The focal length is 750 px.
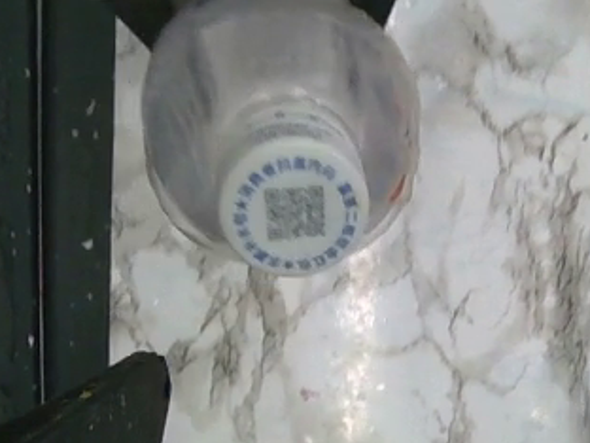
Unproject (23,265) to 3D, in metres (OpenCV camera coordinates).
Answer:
(-0.139, 0.024, 0.408)

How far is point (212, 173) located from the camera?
0.168 m

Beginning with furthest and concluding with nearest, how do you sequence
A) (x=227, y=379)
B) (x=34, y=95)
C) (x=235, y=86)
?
(x=227, y=379) > (x=34, y=95) > (x=235, y=86)

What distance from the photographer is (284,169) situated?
141 mm

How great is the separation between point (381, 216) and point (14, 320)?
28.6cm

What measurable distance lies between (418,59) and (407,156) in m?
0.223

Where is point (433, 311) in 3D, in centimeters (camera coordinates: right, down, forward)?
(8.0, 5.2, 42.0)

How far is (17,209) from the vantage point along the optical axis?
1.319 ft

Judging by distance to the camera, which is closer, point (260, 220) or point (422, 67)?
point (260, 220)

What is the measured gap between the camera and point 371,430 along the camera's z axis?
43.2 cm

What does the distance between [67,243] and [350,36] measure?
276mm

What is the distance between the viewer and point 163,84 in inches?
7.17

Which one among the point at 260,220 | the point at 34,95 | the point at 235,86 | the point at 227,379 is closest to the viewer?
the point at 260,220

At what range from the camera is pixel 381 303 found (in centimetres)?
41.7

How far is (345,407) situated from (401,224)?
113 mm

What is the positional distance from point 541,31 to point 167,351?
0.879 feet

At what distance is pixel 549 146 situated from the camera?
405 mm

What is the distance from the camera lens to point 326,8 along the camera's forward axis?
0.580ft

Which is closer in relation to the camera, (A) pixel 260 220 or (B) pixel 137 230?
(A) pixel 260 220

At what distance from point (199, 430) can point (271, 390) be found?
4.6cm

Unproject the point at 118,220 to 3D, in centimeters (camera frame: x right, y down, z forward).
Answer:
(-9.0, 0.0, 40.3)

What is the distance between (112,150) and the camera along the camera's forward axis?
15.74 inches
